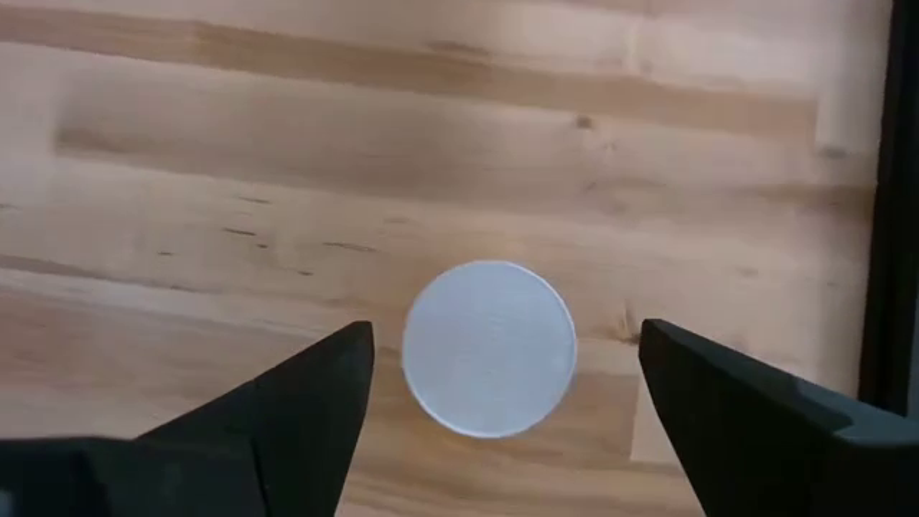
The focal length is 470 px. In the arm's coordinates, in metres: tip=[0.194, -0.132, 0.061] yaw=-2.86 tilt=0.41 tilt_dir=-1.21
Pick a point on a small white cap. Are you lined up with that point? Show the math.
Small white cap: pixel (490, 339)
Spot straight below the gripper: (512, 335)
Gap right in the image ≈ -0.006 m
Gap up in the image ≈ -0.001 m
Image right, in the arm's axes = (cos(yaw), sin(yaw)) = (cos(-2.86), sin(-2.86)) = (-0.961, -0.278)
Image up, in the arm's axes = (-sin(yaw), cos(yaw)) = (0.278, -0.961)
Move = gap right × image right + gap up × image up = -0.006 × (-0.961, -0.278) + (-0.001) × (0.278, -0.961) = (0.005, 0.003) m
Target = tip + move = (0.194, -0.132) + (0.005, 0.003) = (0.199, -0.129) m
Distance to move = √(0.005² + 0.003²) = 0.006 m
Lined up (within 0.02 m)? 0.006 < 0.02, so yes
